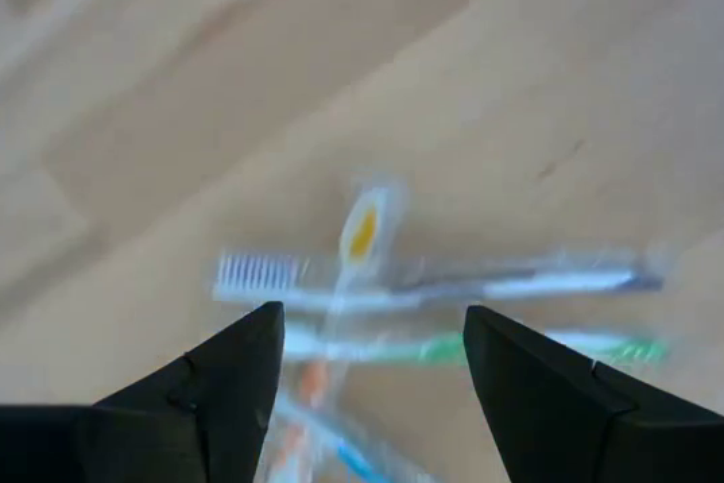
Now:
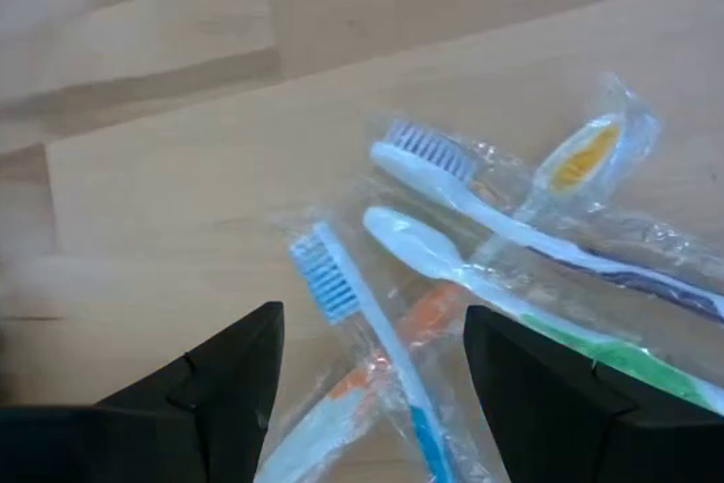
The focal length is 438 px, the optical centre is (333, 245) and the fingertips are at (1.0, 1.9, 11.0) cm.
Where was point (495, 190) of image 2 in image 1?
[316, 281]
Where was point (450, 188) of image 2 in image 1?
[286, 294]
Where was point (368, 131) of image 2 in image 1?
[204, 274]
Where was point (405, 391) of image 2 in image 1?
[327, 445]
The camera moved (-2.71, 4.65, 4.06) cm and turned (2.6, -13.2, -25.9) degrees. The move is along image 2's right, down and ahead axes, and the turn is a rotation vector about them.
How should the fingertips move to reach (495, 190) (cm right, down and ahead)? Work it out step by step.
Same point in image 1: (316, 281)
Lens distortion: small
With the camera's turn undone = (316, 281) rotated by (-2.6, 13.2, 25.9) degrees = (396, 313)
Disparity in y = 313 - 190 = 123 px
Pixels from centre = 313 - 245 = 68 px
Depth = (focal length · move down - pixels from centre · move ahead) / disparity = (438 · 4.65 - 68 · 4.06) / 123 = (2036.7 - 276.08) / 123 = 1760.62 / 123 = 14.3 cm
Right of the camera = (x - centre x) · depth / focal length = (495 - 333) · 14.3 / 438 = 5.3 cm
Down from the camera = (y - centre y) · depth / focal length = (190 - 245) · 14.3 / 438 = -1.8 cm
From the fingertips = (right, down, depth) - fingertips = (5.3, -1.8, 14.3) - (1.0, 1.9, 11.0) = (4.3, -3.7, 3.3) cm
Is that point where the fingertips would close? no
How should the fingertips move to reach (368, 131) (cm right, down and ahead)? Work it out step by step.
Same point in image 1: (204, 274)
Lens distortion: small
With the camera's turn undone = (204, 274) rotated by (-2.6, 13.2, 25.9) degrees = (301, 257)
Disparity in y = 257 - 131 = 126 px
Pixels from centre = 257 - 245 = 12 px
Depth = (focal length · move down - pixels from centre · move ahead) / disparity = (438 · 4.65 - 12 · 4.06) / 126 = (2036.7 - 48.72) / 126 = 1987.98 / 126 = 15.8 cm
Right of the camera = (x - centre x) · depth / focal length = (368 - 333) · 15.8 / 438 = 1.3 cm
Down from the camera = (y - centre y) · depth / focal length = (131 - 245) · 15.8 / 438 = -4.1 cm
From the fingertips = (right, down, depth) - fingertips = (1.3, -4.1, 15.8) - (1.0, 1.9, 11.0) = (0.3, -6.0, 4.8) cm
Is that point where the fingertips would close? no
